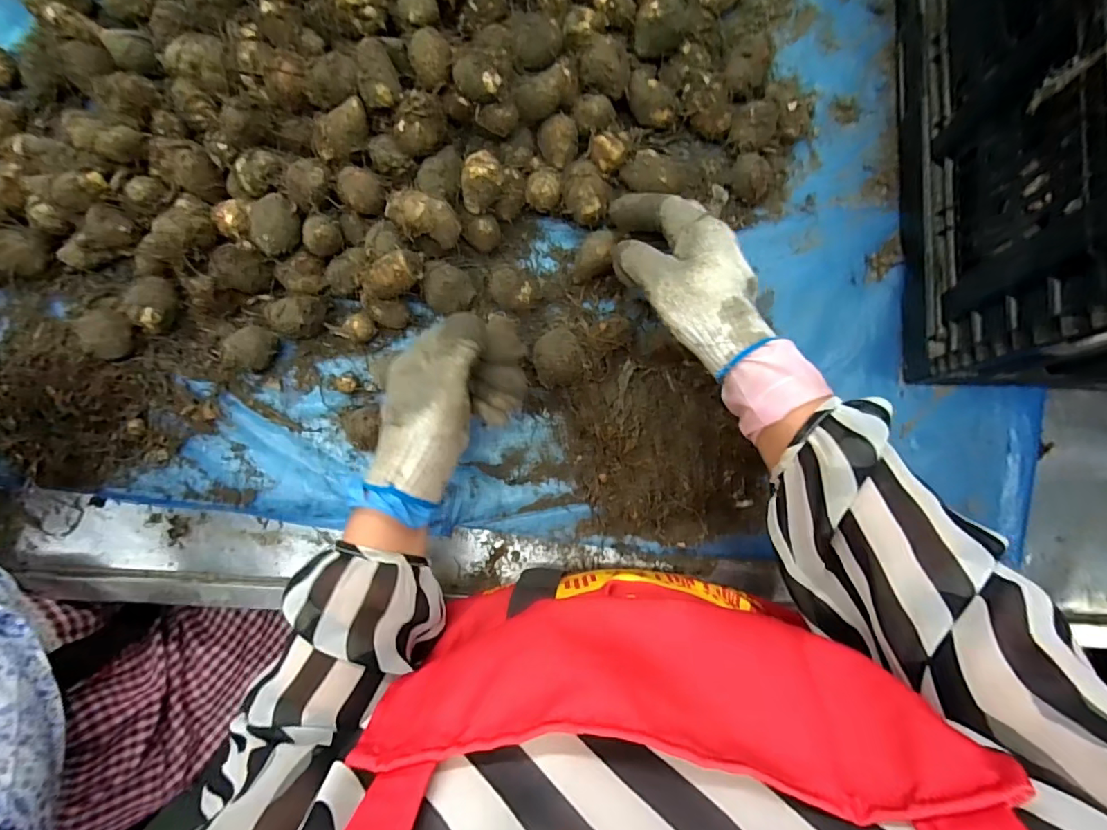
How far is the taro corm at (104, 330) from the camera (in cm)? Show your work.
Edges: (73, 331), (133, 331)
Physical size ≈ 5.5 cm
Size in the image = 133 - 73 = 60 px
Focal length ≈ 500 px
Depth = focal length · physical size / size in the image = 500 · 5.5 / 60 = 45.8 cm
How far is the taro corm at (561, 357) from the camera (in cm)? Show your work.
Edges: (558, 325), (558, 387)
Physical size ≈ 5.5 cm
Size in the image = 387 - 325 = 62 px
Depth = focal length · physical size / size in the image = 500 · 5.5 / 62 = 44.4 cm
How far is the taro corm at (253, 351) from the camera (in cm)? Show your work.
Edges: (220, 348), (279, 348)
Physical size ≈ 5.4 cm
Size in the image = 279 - 220 = 59 px
Depth = focal length · physical size / size in the image = 500 · 5.4 / 59 = 45.8 cm
